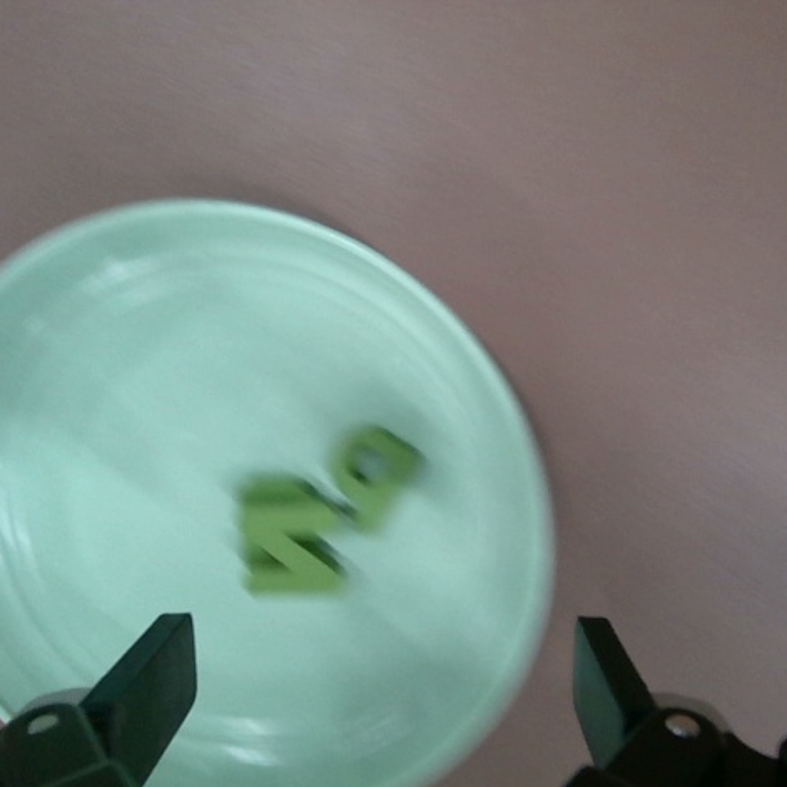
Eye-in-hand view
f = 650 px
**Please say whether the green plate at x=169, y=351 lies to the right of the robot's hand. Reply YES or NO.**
NO

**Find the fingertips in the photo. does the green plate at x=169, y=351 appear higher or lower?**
higher

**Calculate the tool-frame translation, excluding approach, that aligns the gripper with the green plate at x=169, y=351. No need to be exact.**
7 cm to the left / 8 cm up

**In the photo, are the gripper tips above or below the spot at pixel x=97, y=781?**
above

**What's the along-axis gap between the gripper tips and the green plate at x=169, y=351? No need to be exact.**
5 cm

